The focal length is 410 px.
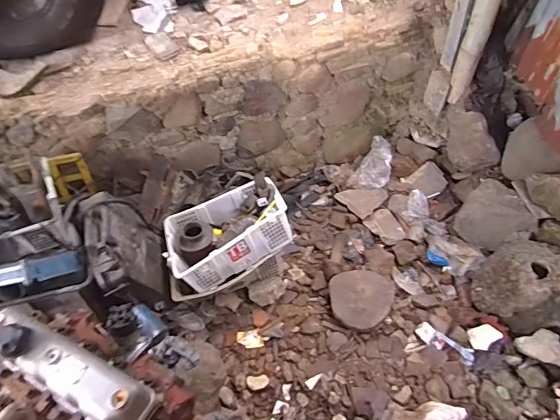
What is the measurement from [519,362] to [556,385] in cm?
12.5

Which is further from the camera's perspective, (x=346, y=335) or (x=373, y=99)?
(x=373, y=99)

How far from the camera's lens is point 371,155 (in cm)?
202.5

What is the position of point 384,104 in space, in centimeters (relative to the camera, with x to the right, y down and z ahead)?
(49.7, -50.3, 192.1)

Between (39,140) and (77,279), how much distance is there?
0.561 meters

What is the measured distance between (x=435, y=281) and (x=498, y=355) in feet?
1.157

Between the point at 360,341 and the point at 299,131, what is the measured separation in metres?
0.955

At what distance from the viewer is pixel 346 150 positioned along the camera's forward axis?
2.013 m

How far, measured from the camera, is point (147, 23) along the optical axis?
1785 mm

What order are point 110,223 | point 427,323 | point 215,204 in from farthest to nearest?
point 215,204 > point 427,323 > point 110,223

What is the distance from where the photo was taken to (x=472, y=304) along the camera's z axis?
1.585 meters

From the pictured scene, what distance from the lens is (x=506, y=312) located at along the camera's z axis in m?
1.483

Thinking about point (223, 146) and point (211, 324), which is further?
point (223, 146)

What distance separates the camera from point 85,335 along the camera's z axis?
1.232 metres

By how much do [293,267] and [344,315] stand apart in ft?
1.036

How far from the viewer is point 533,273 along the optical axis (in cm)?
142.8

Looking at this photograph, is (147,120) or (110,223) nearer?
(110,223)

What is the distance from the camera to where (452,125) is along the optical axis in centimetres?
183.8

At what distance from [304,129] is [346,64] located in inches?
13.39

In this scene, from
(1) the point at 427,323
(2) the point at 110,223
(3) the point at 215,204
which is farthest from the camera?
(3) the point at 215,204

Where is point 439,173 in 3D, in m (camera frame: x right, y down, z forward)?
(0.767, -0.175, 1.936)

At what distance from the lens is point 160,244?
64.32 inches

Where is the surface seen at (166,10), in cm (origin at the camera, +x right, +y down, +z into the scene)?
(-50.2, -88.7, 182.0)
